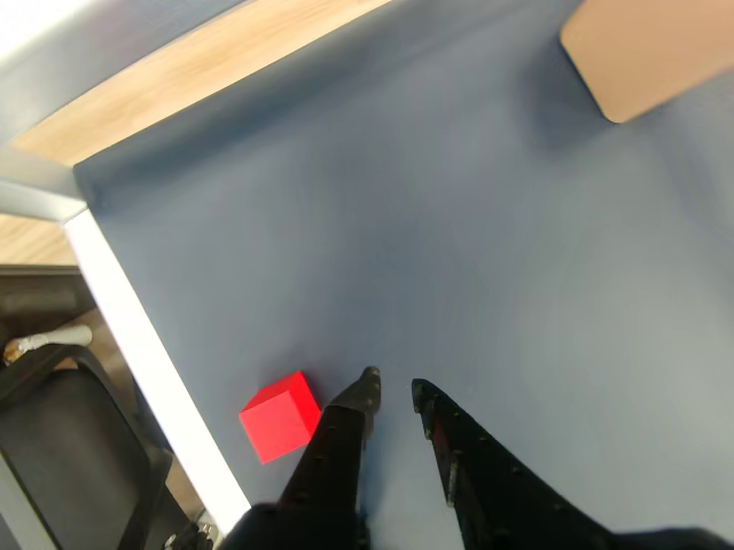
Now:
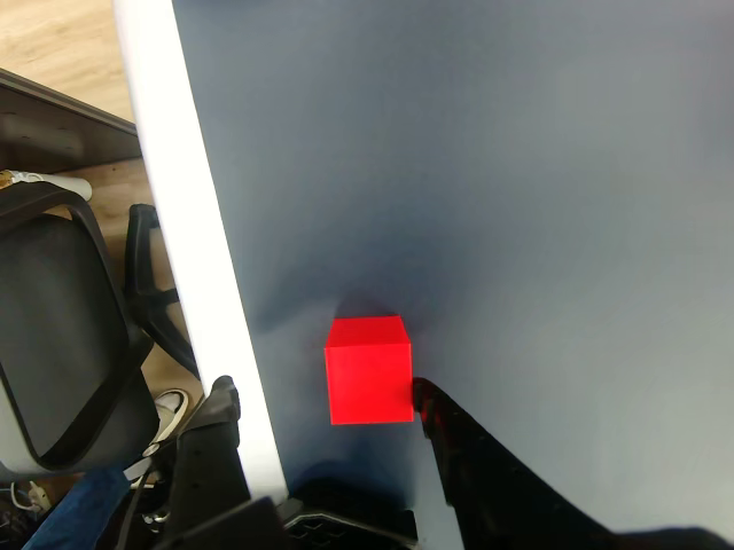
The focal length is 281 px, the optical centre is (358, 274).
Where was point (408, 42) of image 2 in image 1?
[249, 181]
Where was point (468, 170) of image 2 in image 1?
[317, 239]
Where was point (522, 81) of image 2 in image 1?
[326, 177]
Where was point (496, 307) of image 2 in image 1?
[377, 319]
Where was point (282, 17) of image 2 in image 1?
[171, 194]
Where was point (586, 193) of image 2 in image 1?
[399, 226]
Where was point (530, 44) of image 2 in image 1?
[320, 155]
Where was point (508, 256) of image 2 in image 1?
[368, 282]
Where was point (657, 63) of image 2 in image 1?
[407, 132]
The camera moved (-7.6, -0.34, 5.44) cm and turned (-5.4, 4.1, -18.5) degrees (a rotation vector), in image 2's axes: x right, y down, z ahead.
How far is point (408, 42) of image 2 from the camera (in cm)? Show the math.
Match in image 1: (249, 181)
Lens distortion: small
Corrected for the turn = (249, 181) rotated by (5.4, -4.1, 18.5) degrees = (263, 112)
Parallax in x = 263 − 408 = -145 px
Pixels from centre = 263 − 358 = -95 px
Depth = (focal length × move right − pixels from centre × move ahead) ÷ parallax = (281 × (-7.6) − (-95) × 5.44) ÷ (-145) = (-2135.6 − (-516.8)) ÷ (-145) = -1618.8 ÷ (-145) = 11.2 cm
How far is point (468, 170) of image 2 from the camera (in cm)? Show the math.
Match in image 1: (317, 239)
Lens distortion: small
Corrected for the turn = (317, 239) rotated by (5.4, -4.1, 18.5) degrees = (314, 197)
Parallax in x = 314 − 468 = -154 px
Pixels from centre = 314 − 358 = -44 px
Depth = (focal length × move right − pixels from centre × move ahead) ÷ parallax = (281 × (-7.6) − (-44) × 5.44) ÷ (-154) = (-2135.6 − (-239.36)) ÷ (-154) = -1896.24 ÷ (-154) = 12.3 cm
